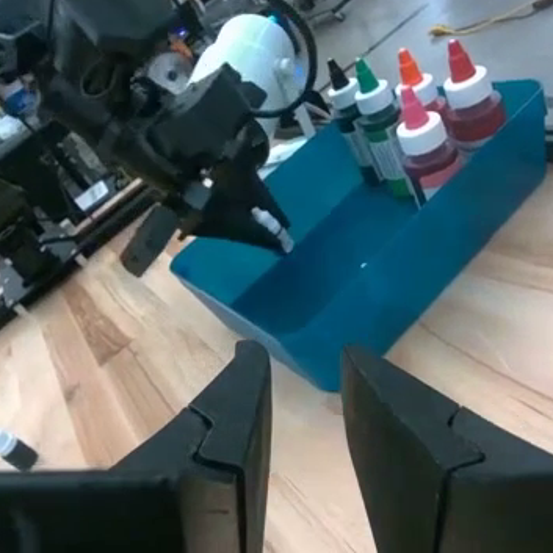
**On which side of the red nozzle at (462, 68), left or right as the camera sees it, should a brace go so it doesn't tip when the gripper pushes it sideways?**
right

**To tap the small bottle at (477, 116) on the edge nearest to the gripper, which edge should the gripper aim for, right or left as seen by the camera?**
left

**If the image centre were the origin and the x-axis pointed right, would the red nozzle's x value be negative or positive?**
positive

